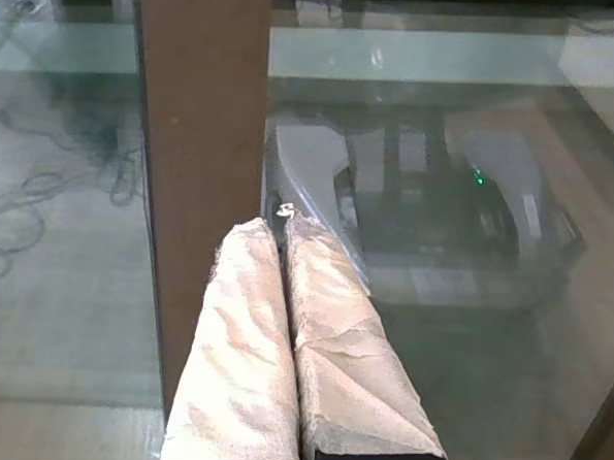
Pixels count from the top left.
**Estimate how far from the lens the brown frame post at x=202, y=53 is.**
440mm

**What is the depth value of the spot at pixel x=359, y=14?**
484mm

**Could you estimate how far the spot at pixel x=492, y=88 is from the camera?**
534mm

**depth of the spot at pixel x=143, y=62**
438mm

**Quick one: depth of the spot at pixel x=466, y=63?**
519mm

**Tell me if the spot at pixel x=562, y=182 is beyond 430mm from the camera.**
yes

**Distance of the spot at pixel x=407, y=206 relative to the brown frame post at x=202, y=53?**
243mm

